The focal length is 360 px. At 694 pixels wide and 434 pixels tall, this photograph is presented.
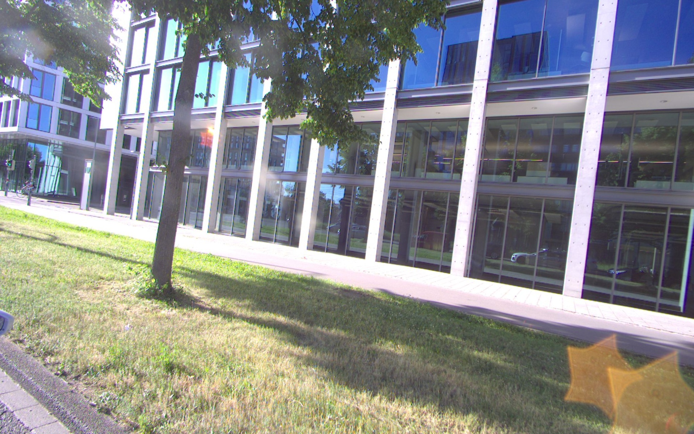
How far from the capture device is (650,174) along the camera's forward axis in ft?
71.0

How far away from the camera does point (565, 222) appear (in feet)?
44.6

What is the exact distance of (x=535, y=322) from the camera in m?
7.49

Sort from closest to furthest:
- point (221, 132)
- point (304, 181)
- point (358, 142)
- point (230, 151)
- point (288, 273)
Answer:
point (358, 142), point (288, 273), point (304, 181), point (221, 132), point (230, 151)

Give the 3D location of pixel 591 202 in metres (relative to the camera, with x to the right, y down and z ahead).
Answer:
(7.85, -0.75, 11.54)

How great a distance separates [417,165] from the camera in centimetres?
1842

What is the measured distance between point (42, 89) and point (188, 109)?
4795 centimetres

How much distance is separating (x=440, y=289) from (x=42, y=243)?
10.4 m

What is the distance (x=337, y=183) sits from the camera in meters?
18.8

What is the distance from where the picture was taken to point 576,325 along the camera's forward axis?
7.77 metres

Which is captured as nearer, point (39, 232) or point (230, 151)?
point (39, 232)

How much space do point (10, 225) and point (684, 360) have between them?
18.3m

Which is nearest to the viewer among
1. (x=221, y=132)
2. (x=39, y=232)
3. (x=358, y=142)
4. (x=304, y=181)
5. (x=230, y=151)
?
(x=358, y=142)

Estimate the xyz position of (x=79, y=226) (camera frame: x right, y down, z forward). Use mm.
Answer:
(-12634, 8, 16737)

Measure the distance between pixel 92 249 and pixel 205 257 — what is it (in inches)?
113

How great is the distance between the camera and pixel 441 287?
10.7 metres

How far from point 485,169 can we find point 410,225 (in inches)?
167

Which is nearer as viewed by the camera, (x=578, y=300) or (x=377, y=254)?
(x=578, y=300)

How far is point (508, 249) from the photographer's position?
574 inches

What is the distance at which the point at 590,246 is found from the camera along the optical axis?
13161 millimetres

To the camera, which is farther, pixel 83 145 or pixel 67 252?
pixel 83 145

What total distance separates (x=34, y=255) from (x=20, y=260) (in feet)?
3.04

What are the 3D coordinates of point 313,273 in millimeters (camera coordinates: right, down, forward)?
(-1046, 1345, 10748)
